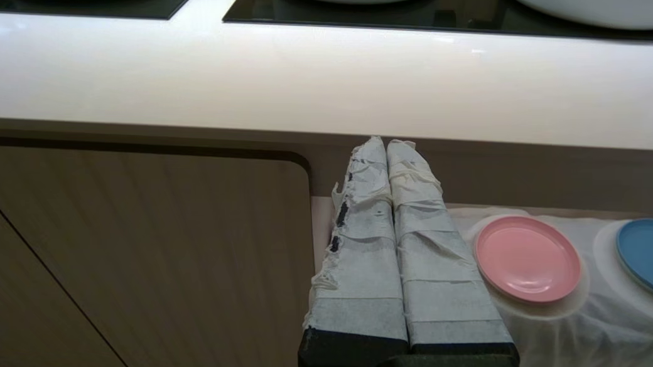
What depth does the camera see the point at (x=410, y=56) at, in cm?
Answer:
Relative to the camera, the point at (x=410, y=56) sits at a depth of 56 cm.
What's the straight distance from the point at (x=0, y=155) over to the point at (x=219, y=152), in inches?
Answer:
distance from the point at (x=0, y=155) to the point at (x=219, y=152) is roughly 10 in
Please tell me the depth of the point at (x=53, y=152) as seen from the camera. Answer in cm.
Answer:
From where the picture was taken, the point at (x=53, y=152) is about 48 cm away.
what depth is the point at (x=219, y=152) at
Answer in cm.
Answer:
The point at (x=219, y=152) has a depth from the camera of 46 cm.
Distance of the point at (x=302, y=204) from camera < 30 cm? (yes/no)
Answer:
no
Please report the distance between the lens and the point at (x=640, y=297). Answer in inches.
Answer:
The point at (x=640, y=297) has a depth from the camera of 29 in.
